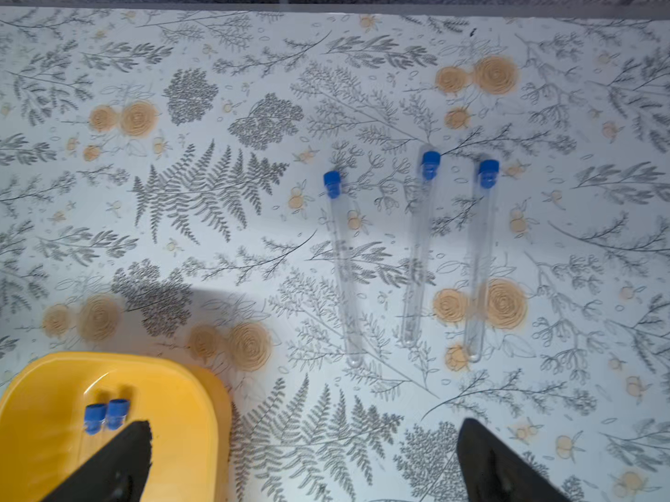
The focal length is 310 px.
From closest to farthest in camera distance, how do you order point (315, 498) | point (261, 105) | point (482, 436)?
point (482, 436) → point (315, 498) → point (261, 105)

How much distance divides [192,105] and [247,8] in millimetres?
129

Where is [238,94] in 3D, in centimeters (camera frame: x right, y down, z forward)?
(-10.1, -15.1, 31.7)

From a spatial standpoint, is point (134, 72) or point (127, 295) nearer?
point (127, 295)

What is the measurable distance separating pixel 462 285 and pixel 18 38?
54.8 centimetres

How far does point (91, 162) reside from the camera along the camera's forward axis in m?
0.298

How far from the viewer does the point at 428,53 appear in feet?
1.078

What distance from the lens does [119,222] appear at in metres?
0.285

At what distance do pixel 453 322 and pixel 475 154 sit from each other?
145 mm

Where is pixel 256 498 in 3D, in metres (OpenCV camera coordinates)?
(-0.064, 0.185, 0.238)

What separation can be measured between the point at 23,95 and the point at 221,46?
0.231 meters

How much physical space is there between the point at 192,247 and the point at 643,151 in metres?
0.411

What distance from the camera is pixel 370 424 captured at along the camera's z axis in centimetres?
25.3

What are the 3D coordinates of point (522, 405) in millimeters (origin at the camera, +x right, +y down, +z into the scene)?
(144, 114, 260)

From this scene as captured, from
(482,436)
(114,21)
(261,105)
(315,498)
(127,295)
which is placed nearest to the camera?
(482,436)

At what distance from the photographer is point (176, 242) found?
28.1 cm

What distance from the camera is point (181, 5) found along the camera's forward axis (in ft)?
1.164

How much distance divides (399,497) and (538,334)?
0.537ft

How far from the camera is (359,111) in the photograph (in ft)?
1.030

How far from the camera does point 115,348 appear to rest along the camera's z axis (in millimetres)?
259

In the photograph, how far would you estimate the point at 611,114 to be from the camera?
31.6cm

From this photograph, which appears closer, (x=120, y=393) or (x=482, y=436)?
(x=482, y=436)

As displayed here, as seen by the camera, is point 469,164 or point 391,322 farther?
point 469,164
